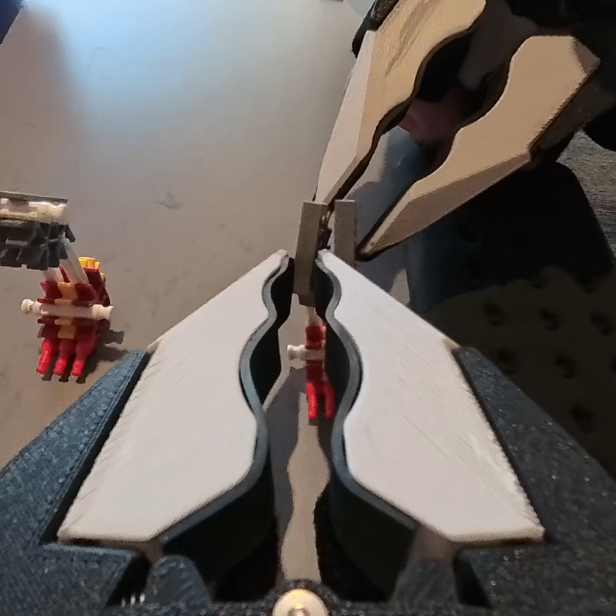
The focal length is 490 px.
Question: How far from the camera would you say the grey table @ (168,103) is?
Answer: around 28.7 cm

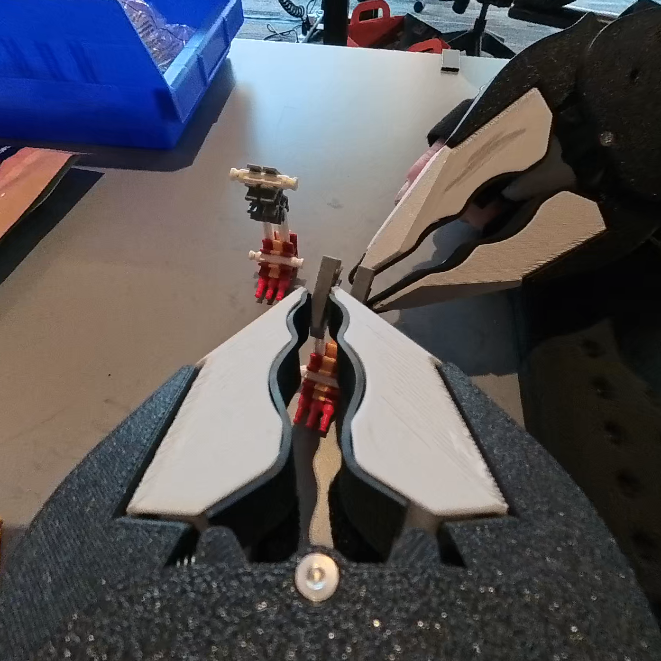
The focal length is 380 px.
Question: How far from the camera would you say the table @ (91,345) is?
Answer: around 20.8 cm

